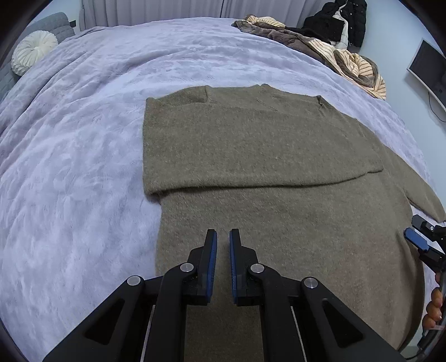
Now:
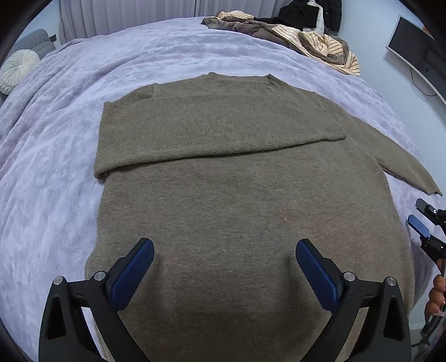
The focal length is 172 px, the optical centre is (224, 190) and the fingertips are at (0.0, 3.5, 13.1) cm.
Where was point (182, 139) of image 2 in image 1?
[256, 162]
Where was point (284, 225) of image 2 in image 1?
[351, 258]
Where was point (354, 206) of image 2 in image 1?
[391, 238]
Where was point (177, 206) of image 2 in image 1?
[261, 241]
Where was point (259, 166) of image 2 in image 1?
[330, 201]
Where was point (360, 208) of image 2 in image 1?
[394, 239]
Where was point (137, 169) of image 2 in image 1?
[208, 192]
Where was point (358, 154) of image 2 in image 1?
[391, 187]
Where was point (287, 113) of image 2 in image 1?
[340, 142]
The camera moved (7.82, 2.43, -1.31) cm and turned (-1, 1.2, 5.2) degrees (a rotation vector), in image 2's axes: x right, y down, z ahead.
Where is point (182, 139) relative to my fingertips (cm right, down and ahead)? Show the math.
Match in image 1: (256, 162)
Lens distortion: small
With the camera's turn undone = (256, 162) rotated by (1, -1.2, -5.2) degrees = (250, 156)
Parallax in x = 250 - 182 = 68 px
Pixels from centre = 250 - 224 = 26 px
Depth = (focal length × move right - pixels from centre × move ahead) / parallax = (172 × 7.82 - 26 × (-1.31)) / 68 = (1345.04 - (-34.06)) / 68 = 1379.1 / 68 = 20.3 cm
Right of the camera ≈ -5.2 cm
Down from the camera ≈ -6.3 cm
From the fingertips = (right, down, depth) - fingertips = (-5.2, -6.3, 20.3) - (0.0, 3.5, 13.1) = (-5.2, -9.8, 7.2) cm
Is that point where the fingertips would close? no
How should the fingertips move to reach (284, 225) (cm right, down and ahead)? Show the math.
Match in image 1: (351, 258)
Lens distortion: too large to triangulate
Depth ≈ 14.9 cm
Right of the camera ≈ 5.5 cm
Down from the camera ≈ 3.3 cm
From the fingertips = (right, down, depth) - fingertips = (5.5, 3.3, 14.9) - (0.0, 3.5, 13.1) = (5.5, -0.2, 1.8) cm
Is that point where the fingertips would close? no
